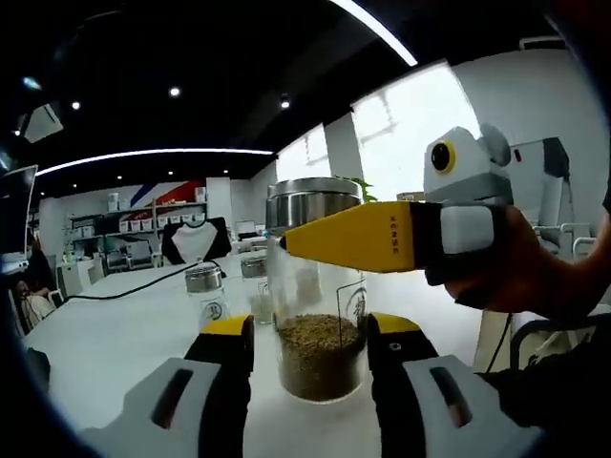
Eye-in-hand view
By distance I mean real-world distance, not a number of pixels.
How far would I have to move to get from the point at (294, 197) to the point at (364, 145) in a straight line? Roughly is fine. Write numbers in words.
Answer: Ten feet.
From where the camera stands, is the point at (406, 130) or the point at (294, 197) closer?
Answer: The point at (294, 197).
Which of the point at (281, 329) and the point at (361, 128) is the camera farther from?
Answer: The point at (361, 128).
Which would the camera see as farther away: the point at (302, 357) or the point at (331, 128)?
Answer: The point at (331, 128).
From the viewpoint of this shot, is the point at (364, 145) under 5.7 feet away? Answer yes or no.
Answer: No.
what is distance between the point at (281, 329) and the point at (406, 130)
Roughly is fine. Write numbers in words.
Answer: Nine feet.
